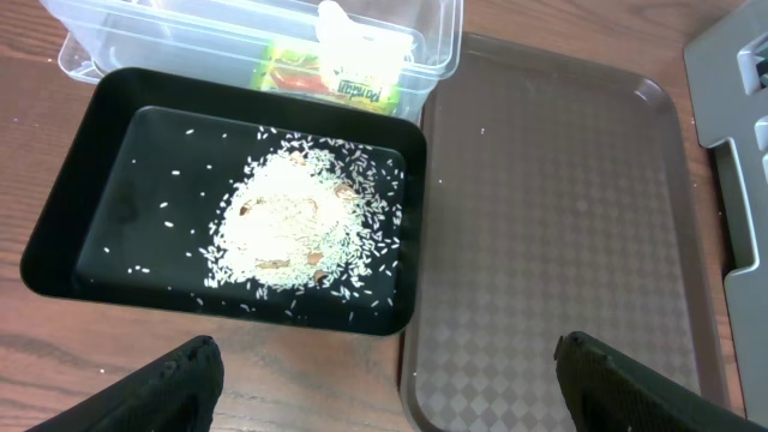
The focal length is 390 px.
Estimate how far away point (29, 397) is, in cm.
26.6
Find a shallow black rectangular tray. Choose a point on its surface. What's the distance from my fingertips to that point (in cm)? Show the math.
Where the fingertips would meet: at (383, 354), depth ≈ 9.5 cm
Shallow black rectangular tray: at (150, 106), depth ≈ 34.5 cm
Forward = object depth - fingertip depth = 34.5 - 9.5 = 25.0 cm
Right of the fingertips ≈ -21.0 cm
Down from the fingertips ≈ -13.2 cm
Total distance = √(forward² + right² + down²) = √(25.0² + (-21.0)² + (-13.2)²) = 35.2 cm
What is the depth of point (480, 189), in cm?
38.2
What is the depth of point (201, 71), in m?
0.33
